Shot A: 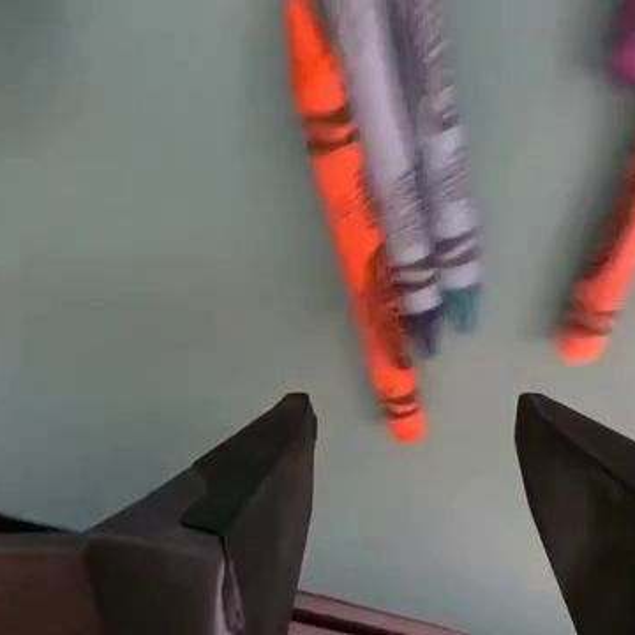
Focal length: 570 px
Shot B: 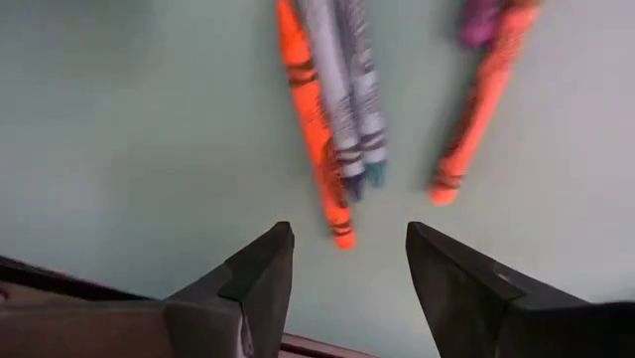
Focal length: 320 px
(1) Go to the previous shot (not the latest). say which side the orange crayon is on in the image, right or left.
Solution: right
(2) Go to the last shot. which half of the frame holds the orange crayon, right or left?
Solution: right
